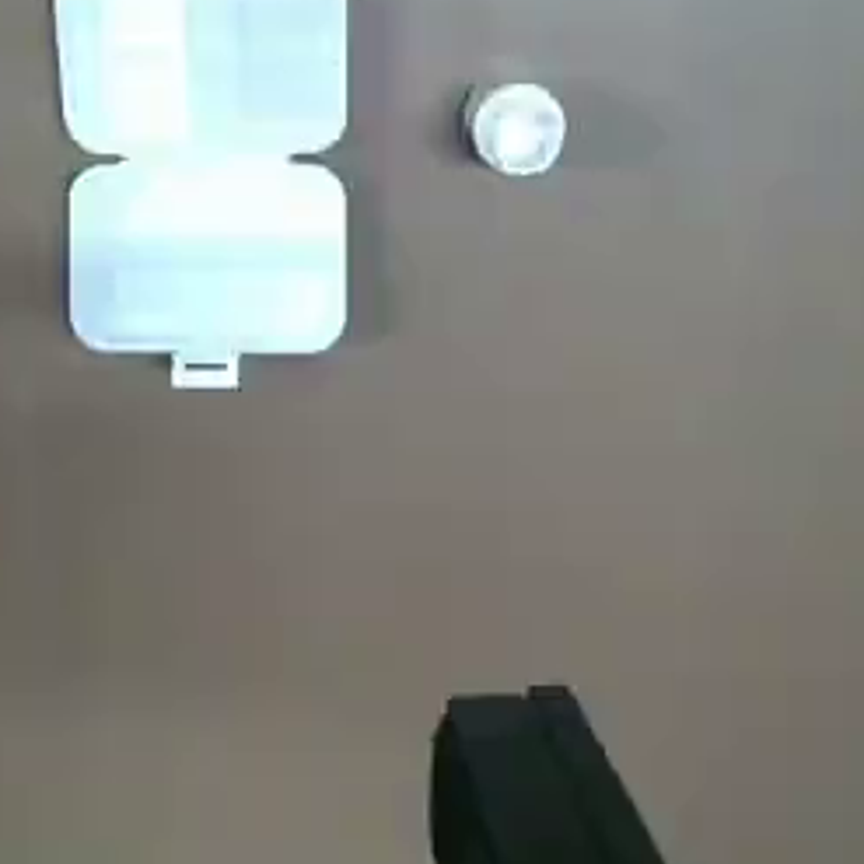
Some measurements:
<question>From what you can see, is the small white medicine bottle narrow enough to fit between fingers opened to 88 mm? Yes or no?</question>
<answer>yes</answer>
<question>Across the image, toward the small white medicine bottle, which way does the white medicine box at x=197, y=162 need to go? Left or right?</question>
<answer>right</answer>
